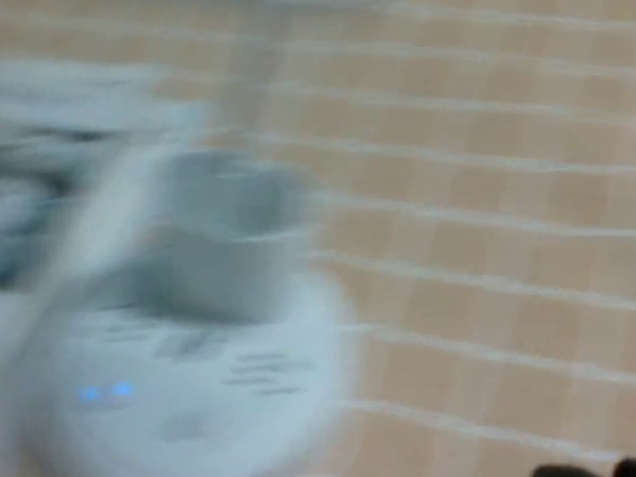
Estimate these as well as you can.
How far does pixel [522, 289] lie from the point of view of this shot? 44.3 centimeters
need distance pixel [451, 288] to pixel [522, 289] 3.1 centimeters
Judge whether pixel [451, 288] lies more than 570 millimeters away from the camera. no
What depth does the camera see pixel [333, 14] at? 58.5 centimeters
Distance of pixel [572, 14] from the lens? 56.1 centimeters
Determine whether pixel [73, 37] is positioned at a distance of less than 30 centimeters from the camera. no
